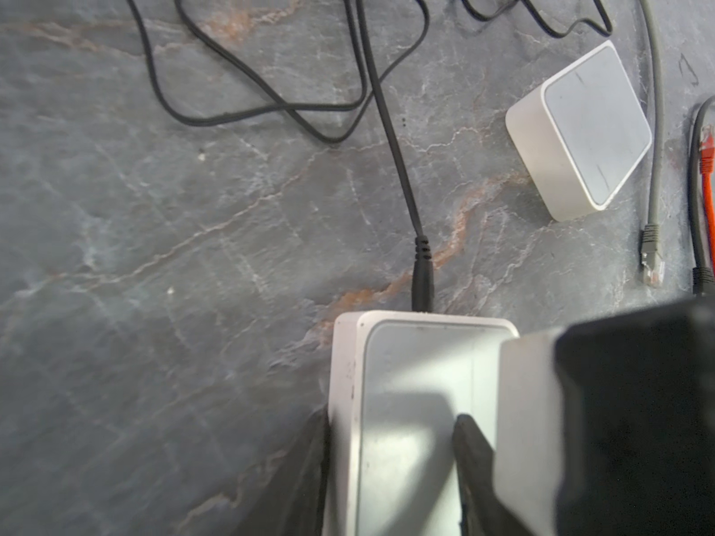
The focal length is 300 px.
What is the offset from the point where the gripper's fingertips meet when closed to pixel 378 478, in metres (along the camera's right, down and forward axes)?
(-0.003, 0.003, -0.013)

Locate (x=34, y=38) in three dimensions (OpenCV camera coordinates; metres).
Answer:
(-0.085, -0.057, 0.088)

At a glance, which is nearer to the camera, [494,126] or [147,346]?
[147,346]

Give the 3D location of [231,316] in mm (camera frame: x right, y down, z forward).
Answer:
(-38, 14, 97)

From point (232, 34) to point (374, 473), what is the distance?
0.14 meters

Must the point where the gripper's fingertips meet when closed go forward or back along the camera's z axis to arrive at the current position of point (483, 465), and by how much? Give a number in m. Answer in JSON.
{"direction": "back", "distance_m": 0.021}

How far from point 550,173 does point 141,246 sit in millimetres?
179

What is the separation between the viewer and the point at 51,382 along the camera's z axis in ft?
0.27

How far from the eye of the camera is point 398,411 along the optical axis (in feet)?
0.28

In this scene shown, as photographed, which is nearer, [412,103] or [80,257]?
[80,257]

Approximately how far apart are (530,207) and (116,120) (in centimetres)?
17.6

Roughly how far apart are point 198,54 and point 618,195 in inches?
10.08

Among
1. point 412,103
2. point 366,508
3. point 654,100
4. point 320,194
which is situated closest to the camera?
point 366,508

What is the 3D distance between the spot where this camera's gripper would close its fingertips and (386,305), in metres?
0.04

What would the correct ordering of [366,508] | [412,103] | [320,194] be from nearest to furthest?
1. [366,508]
2. [320,194]
3. [412,103]

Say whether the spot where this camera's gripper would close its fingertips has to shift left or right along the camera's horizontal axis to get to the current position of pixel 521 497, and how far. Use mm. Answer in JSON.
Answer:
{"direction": "right", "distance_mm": 20}

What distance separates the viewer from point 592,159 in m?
0.15

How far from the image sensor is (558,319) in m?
0.15

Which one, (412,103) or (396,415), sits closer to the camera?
(396,415)

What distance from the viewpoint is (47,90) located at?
3.45 inches

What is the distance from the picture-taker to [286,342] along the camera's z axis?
102 mm

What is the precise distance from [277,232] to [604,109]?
0.636 feet

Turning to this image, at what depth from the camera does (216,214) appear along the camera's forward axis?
0.325 ft

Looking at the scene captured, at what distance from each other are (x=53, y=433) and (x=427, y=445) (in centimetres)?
9.4

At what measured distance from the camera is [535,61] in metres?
0.18

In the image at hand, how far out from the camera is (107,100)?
0.09 metres

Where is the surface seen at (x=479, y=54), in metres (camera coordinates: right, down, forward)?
(0.067, -0.109, 0.157)
